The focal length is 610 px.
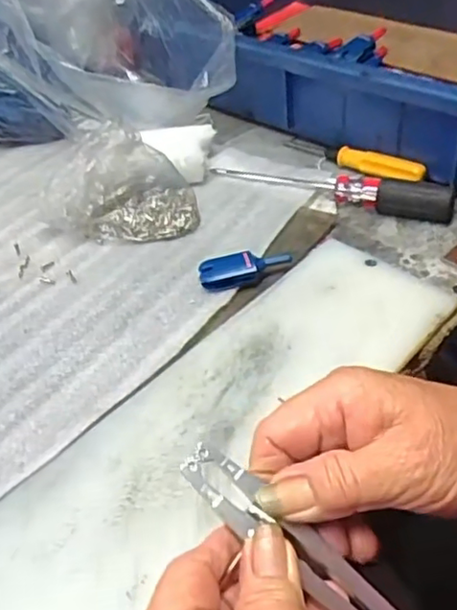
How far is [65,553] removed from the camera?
258mm

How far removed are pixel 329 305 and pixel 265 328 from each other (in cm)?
4.1

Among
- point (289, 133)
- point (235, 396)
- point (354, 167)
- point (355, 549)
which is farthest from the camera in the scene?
point (289, 133)

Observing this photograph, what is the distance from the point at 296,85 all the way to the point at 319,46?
181 millimetres

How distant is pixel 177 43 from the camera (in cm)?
53.1

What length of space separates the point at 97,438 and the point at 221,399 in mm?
65

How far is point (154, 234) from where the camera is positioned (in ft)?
1.399

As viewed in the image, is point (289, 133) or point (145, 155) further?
point (289, 133)

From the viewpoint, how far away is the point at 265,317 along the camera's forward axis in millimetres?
354

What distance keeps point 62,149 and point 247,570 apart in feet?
1.351

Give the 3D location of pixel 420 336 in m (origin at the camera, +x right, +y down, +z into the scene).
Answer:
(0.105, 0.017, 0.340)

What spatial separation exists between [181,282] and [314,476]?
196 mm

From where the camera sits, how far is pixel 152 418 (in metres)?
0.304

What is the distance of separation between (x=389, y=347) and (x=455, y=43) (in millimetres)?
423

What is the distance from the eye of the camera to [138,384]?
32.5cm

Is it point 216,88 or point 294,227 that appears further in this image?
point 216,88

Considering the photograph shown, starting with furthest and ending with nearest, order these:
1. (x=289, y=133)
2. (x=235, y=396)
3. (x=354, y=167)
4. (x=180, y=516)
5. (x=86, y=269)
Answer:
(x=289, y=133) → (x=354, y=167) → (x=86, y=269) → (x=235, y=396) → (x=180, y=516)

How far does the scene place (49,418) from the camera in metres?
0.316

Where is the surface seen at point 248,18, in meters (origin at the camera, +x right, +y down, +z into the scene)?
(0.021, -0.303, 0.651)

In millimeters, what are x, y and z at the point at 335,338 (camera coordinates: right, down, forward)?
(59, 18, 340)

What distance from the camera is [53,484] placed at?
0.926 ft

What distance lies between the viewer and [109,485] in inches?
11.01

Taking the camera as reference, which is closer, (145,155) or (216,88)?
(145,155)
